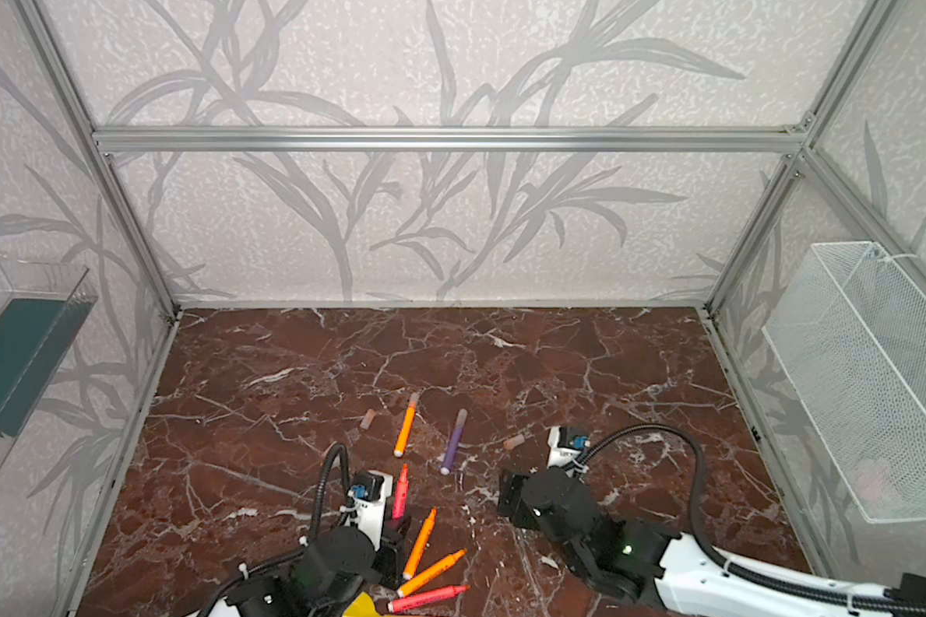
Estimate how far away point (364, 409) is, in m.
1.061
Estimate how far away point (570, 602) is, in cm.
85.2
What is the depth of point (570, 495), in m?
0.610
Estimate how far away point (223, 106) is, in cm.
94.1
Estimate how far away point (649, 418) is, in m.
1.058
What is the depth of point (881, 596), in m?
0.456
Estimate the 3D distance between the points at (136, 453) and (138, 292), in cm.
34.4
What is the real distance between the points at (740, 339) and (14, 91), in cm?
135.8
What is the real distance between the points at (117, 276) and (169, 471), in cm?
38.9
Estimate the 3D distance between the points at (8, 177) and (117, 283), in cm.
30.6
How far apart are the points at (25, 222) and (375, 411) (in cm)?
61.9
